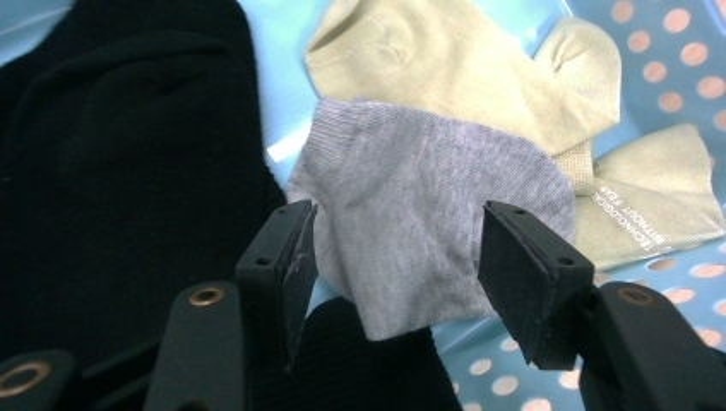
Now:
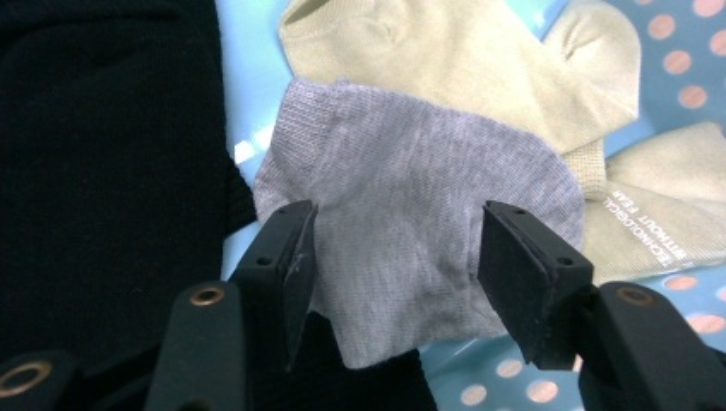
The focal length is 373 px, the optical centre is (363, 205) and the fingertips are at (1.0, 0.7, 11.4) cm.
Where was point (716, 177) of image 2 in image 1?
[693, 172]
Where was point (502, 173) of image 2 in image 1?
[499, 173]
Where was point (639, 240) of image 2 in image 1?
[623, 228]
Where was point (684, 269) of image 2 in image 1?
[663, 253]
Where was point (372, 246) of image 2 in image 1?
[389, 237]
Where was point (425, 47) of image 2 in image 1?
[430, 66]
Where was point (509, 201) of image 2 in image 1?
[507, 198]
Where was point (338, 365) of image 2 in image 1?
[361, 342]
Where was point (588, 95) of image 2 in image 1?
[573, 102]
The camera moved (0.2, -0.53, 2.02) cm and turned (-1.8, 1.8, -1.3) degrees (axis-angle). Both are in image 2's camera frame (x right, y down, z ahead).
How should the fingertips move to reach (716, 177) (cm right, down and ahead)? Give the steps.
In image 1: (693, 172)
Lens distortion: small
With the camera's turn undone = (693, 172) rotated by (1.8, -1.8, 1.3) degrees = (674, 168)
Parallax in x = 674 − 716 = -42 px
Pixels from centre = 674 − 363 = 311 px
Depth = (focal length × move right − pixels from centre × move ahead) ÷ parallax = (373 × 0.2 − 311 × 2.02) ÷ (-42) = (74.6 − 628.22) ÷ (-42) = -553.62 ÷ (-42) = 13.2 cm
Right of the camera = (x − centre x) × depth ÷ focal length = (716 − 363) × 13.2 ÷ 373 = 12.5 cm
Down from the camera = (y − centre y) × depth ÷ focal length = (177 − 205) × 13.2 ÷ 373 = -1.0 cm
Offset = (right, down, depth) − fingertips = (12.5, -1.0, 13.2) − (1.0, 0.7, 11.4) = (11.5, -1.7, 1.8) cm
Between the fingers? no
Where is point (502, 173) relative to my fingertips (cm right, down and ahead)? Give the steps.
In image 1: (499, 173)
Lens distortion: small
With the camera's turn undone = (499, 173) rotated by (1.8, -1.8, 1.3) degrees = (487, 165)
Parallax in x = 487 − 502 = -15 px
Pixels from centre = 487 − 363 = 124 px
Depth = (focal length × move right − pixels from centre × move ahead) ÷ parallax = (373 × 0.2 − 124 × 2.02) ÷ (-15) = (74.6 − 250.48) ÷ (-15) = -175.88 ÷ (-15) = 11.7 cm
Right of the camera = (x − centre x) × depth ÷ focal length = (502 − 363) × 11.7 ÷ 373 = 4.4 cm
Down from the camera = (y − centre y) × depth ÷ focal length = (173 − 205) × 11.7 ÷ 373 = -1.0 cm
Offset = (right, down, depth) − fingertips = (4.4, -1.0, 11.7) − (1.0, 0.7, 11.4) = (3.4, -1.7, 0.3) cm
Between the fingers? maybe
